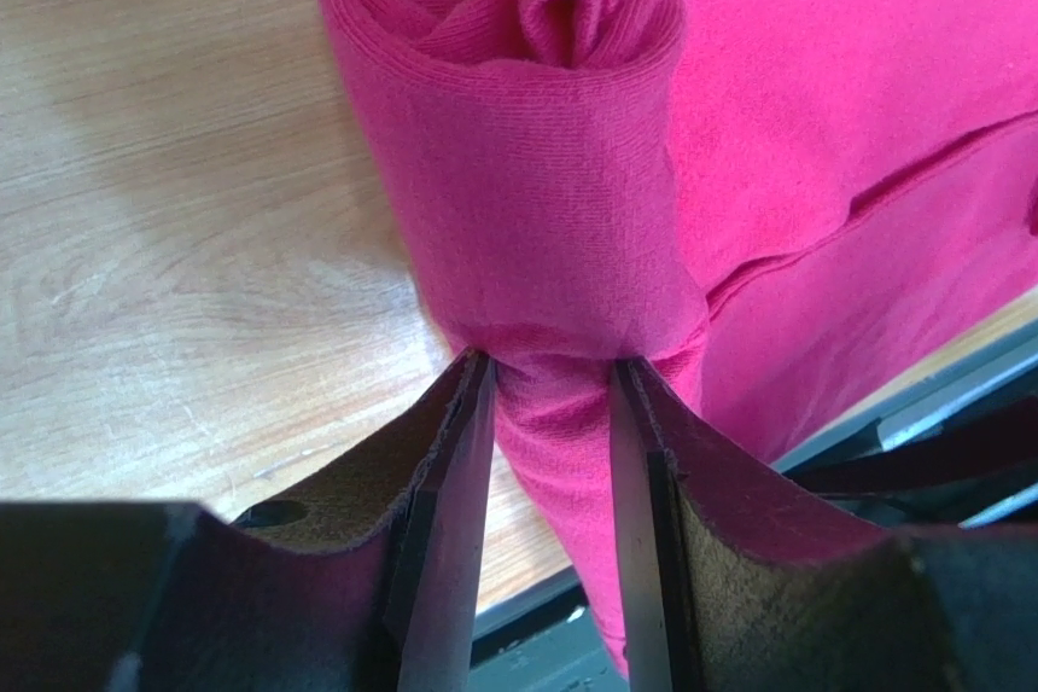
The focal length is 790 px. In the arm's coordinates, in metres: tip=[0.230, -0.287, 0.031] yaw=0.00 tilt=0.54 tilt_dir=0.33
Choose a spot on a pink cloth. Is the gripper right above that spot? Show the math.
Pink cloth: at (783, 71)
Spot straight below the gripper: (552, 364)
Gap right in the picture ~ 0.063 m
Gap up in the picture ~ 0.038 m
Picture right, in the arm's axes = (cos(yaw), sin(yaw)) = (cos(0.00), sin(0.00)) = (1.000, 0.000)
Picture up, in the arm's axes = (-sin(yaw), cos(yaw)) = (0.000, 1.000)
Move = gap right * picture right + gap up * picture up = 0.063 * (1.000, 0.000) + 0.038 * (0.000, 1.000) = (0.063, 0.038) m
Goal = tip + move = (0.230, -0.287) + (0.063, 0.038) = (0.293, -0.249) m
Length of the move = sqrt(0.063**2 + 0.038**2) = 0.074 m
Lined up (within 0.02 m)? 0.074 >= 0.02, so no
